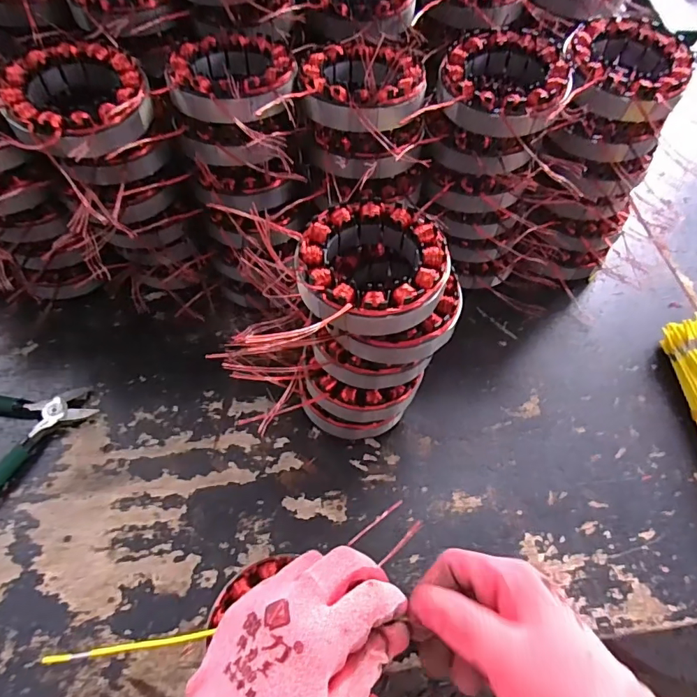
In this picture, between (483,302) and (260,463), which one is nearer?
(260,463)

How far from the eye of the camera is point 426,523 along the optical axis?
1.108 feet

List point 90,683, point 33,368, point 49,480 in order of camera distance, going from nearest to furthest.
point 90,683
point 49,480
point 33,368

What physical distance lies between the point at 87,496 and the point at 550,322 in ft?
1.36

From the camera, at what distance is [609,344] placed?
43.4 cm

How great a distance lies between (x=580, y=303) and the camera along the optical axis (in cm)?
45.8

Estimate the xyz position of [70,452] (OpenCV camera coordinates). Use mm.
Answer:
(-210, 79, 356)

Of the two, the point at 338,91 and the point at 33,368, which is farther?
the point at 33,368

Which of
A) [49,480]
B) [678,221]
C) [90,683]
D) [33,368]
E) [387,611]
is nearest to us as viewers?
[387,611]

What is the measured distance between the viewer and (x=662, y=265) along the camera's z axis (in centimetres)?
48.0

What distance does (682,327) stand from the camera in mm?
402

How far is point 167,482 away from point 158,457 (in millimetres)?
23

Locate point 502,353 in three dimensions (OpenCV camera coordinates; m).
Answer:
(0.139, 0.005, 0.425)

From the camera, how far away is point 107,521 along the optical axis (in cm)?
33.0

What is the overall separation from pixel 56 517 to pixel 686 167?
0.74 m

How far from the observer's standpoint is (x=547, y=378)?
1.358ft

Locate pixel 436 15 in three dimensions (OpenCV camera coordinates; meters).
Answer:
(0.077, -0.292, 0.413)

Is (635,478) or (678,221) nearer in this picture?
(635,478)

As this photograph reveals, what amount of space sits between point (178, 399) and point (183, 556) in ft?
0.41

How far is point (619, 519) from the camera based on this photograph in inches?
13.66

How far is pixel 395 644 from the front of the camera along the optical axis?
25.4 cm

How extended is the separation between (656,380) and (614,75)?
0.25m

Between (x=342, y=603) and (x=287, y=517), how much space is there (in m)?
0.11
